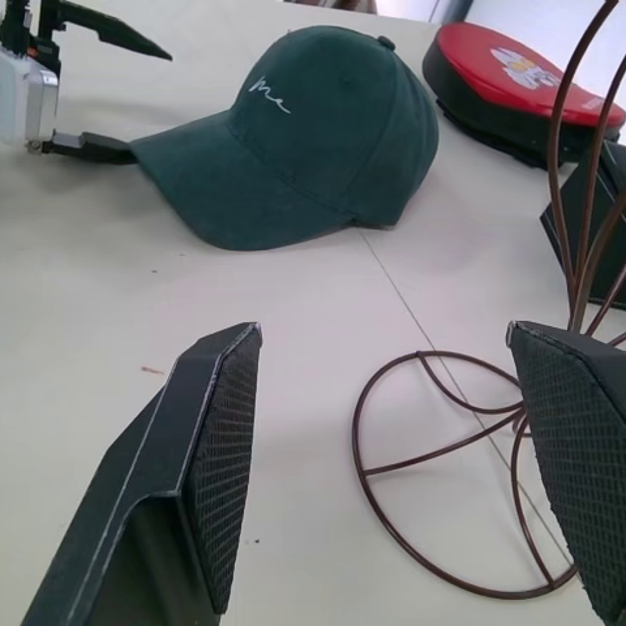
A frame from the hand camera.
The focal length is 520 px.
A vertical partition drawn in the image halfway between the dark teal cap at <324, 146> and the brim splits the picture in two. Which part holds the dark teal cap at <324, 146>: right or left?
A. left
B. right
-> B
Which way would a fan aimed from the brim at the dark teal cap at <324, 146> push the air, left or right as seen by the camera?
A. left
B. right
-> B
